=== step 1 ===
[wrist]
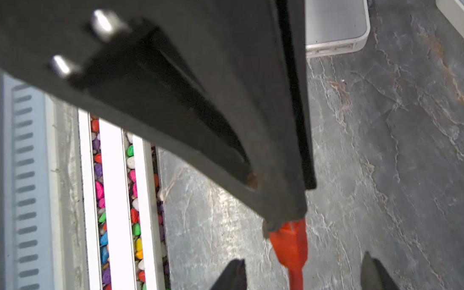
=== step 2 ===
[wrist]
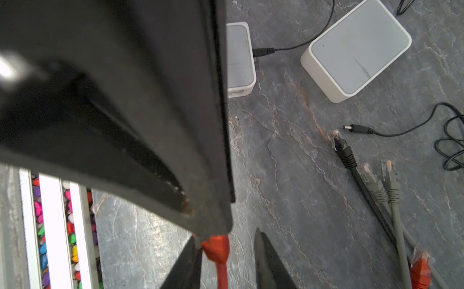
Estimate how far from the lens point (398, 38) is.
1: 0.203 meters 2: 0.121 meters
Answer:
1
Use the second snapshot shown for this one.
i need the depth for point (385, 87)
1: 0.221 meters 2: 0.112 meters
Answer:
1
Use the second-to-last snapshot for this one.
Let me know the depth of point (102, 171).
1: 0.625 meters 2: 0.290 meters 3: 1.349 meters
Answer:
2
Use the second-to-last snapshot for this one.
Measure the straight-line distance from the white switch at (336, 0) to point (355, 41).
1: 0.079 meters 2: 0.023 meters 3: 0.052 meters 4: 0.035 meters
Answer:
4
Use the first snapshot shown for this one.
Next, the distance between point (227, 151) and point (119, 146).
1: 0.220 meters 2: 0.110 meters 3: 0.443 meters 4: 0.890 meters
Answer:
1
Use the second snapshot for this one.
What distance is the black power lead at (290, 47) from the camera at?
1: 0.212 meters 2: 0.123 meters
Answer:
1
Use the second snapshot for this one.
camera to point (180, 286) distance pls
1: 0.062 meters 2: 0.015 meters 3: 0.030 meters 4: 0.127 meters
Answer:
1
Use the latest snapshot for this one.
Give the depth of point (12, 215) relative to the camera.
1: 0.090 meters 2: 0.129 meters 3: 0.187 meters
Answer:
3
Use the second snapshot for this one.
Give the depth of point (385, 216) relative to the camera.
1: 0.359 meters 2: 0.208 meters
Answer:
2
